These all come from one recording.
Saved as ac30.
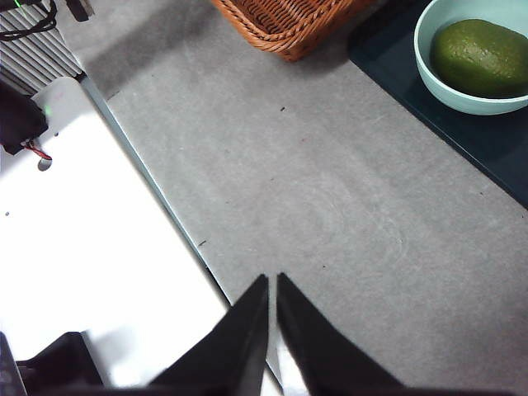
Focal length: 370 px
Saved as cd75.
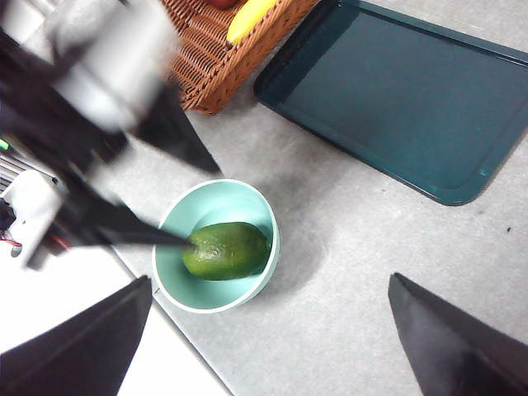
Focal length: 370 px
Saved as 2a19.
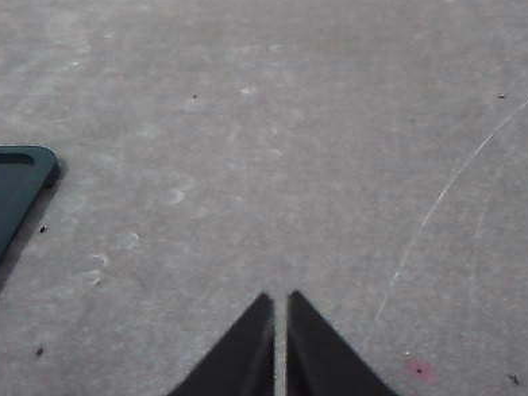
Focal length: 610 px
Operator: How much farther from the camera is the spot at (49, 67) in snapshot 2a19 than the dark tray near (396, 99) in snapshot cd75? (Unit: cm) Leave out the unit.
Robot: 12.8
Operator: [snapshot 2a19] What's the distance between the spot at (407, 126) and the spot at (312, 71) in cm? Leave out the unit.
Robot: 11.0
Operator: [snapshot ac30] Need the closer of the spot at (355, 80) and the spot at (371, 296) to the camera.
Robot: spot at (371, 296)
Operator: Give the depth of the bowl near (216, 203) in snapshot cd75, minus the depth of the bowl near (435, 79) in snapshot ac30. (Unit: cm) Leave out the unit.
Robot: 8.1
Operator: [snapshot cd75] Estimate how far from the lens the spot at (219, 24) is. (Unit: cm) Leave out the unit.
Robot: 50.0
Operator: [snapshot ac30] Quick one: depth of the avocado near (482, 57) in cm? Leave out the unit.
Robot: 29.4
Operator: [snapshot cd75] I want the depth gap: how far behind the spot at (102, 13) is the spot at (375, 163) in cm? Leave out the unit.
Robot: 18.5
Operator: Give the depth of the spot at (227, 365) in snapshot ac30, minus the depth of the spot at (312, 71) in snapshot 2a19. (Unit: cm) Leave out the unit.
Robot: -41.2
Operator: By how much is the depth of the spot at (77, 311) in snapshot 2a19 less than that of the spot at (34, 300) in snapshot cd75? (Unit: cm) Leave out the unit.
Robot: 15.3
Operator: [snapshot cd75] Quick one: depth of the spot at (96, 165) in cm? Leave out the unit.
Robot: 21.6
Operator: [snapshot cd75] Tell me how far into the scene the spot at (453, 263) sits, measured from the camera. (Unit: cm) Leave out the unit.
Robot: 30.6
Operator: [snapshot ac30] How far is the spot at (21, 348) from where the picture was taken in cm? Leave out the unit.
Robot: 36.4
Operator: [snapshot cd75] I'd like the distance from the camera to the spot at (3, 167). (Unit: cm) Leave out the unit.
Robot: 53.5
